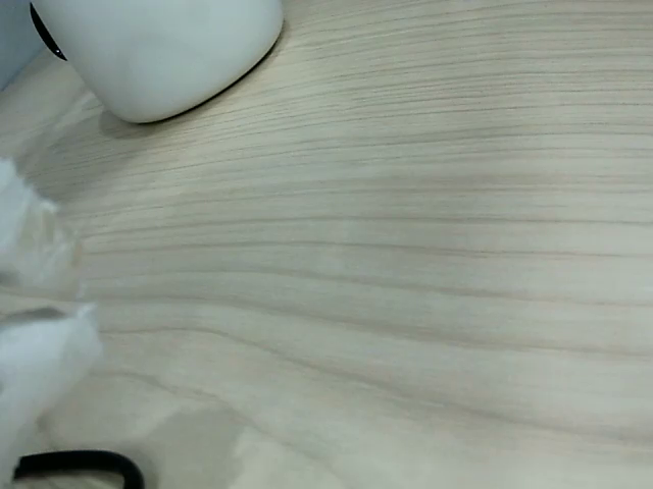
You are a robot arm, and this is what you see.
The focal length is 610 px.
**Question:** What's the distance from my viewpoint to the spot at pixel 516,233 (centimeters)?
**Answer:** 10.8 centimeters

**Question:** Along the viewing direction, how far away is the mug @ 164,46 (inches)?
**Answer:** 6.8 inches

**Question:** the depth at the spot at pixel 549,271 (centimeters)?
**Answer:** 10.0 centimeters

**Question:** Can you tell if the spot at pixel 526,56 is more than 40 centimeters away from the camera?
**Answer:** No

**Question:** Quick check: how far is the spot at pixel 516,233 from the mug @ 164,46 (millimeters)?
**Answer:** 126 millimeters

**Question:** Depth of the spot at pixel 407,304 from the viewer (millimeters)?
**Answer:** 107 millimeters

